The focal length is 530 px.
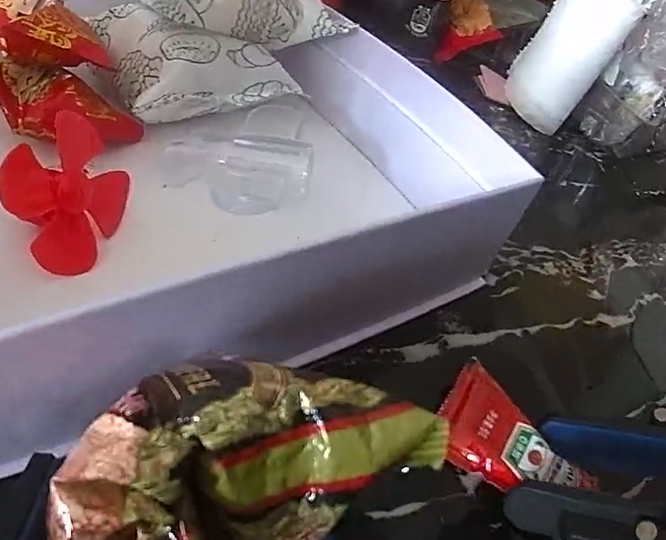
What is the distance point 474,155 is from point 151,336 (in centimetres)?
15.7

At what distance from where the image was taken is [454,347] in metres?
0.199

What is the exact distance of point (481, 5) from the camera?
0.406 m

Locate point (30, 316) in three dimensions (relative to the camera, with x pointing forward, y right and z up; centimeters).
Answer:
(14.7, -9.4, -1.4)

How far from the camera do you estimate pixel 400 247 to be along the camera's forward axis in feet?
0.501

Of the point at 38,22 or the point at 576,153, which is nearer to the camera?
the point at 38,22

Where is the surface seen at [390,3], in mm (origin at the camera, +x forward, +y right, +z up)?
(390, 58, 211)

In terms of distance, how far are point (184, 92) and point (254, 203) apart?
5.7 centimetres

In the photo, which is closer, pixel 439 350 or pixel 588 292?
pixel 439 350

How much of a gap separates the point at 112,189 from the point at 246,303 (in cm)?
8.1

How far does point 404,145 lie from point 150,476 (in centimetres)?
20.0

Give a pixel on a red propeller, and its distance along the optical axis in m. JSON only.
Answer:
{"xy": [62, 202], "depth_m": 0.151}

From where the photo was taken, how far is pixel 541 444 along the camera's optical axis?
16.8 centimetres

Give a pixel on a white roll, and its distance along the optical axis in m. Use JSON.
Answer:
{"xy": [573, 37], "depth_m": 0.324}

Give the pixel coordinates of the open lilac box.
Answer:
(156,358)

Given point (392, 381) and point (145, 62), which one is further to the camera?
point (145, 62)

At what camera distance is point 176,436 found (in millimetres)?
75

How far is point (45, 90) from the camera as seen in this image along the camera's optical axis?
0.604 feet

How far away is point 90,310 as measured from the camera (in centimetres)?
9.1

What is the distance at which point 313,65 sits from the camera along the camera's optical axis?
268 millimetres
